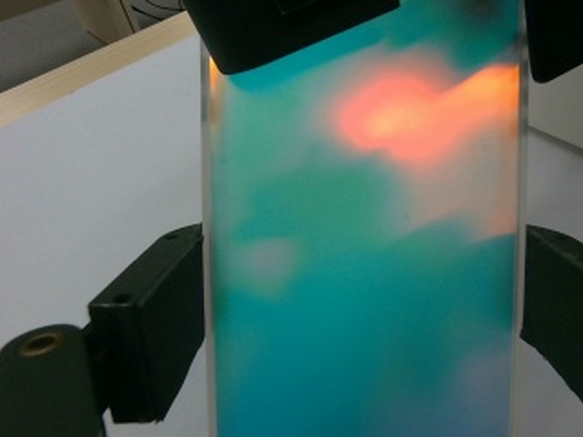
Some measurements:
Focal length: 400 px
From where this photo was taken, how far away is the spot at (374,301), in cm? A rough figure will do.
8 cm

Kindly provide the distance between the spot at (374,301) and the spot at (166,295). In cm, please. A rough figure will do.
4 cm

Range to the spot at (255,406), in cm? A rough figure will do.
8 cm

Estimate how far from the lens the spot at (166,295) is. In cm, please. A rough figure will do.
7 cm

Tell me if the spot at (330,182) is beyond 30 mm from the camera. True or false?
True

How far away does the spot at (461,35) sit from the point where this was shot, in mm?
72 mm

